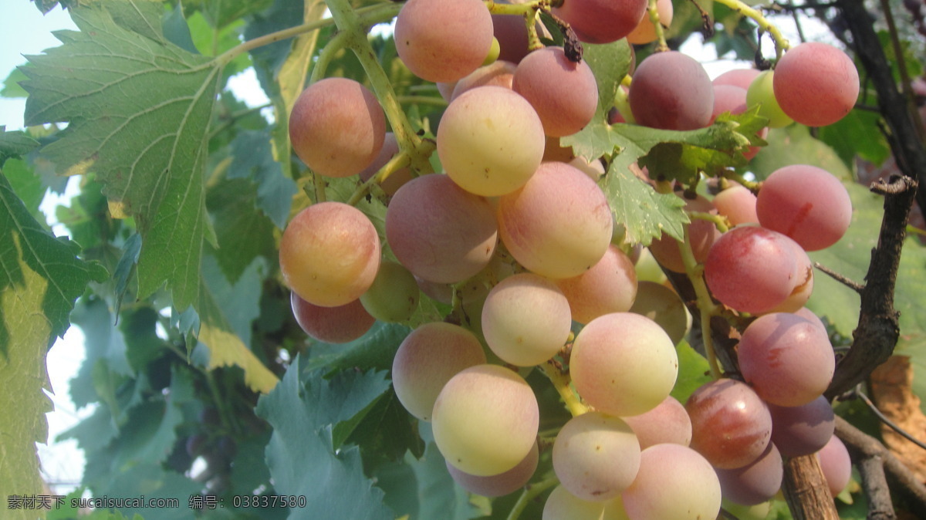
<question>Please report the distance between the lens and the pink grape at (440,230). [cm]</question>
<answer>Roughly 18.6 centimeters from the viewpoint.</answer>
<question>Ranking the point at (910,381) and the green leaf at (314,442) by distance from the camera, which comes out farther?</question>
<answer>The point at (910,381), I'd say.</answer>
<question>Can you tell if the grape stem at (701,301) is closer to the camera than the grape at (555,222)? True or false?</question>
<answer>False</answer>
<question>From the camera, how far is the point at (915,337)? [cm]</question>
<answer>Close to 32.3 centimeters.</answer>
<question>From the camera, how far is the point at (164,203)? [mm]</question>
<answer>Close to 225 millimeters.</answer>
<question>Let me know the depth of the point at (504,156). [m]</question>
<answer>Looks like 0.181 meters.</answer>
